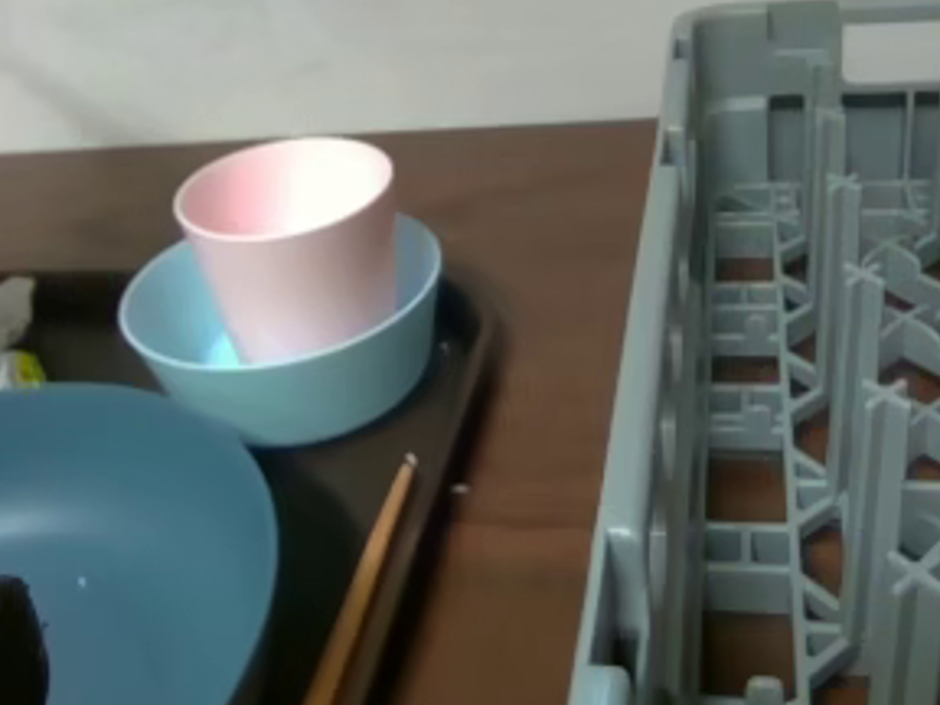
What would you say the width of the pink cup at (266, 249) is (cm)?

6.5 cm.

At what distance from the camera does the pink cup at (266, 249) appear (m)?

0.340 m.

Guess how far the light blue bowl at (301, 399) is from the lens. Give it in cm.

36.0 cm.

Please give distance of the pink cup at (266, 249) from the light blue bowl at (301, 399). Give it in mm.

55 mm.

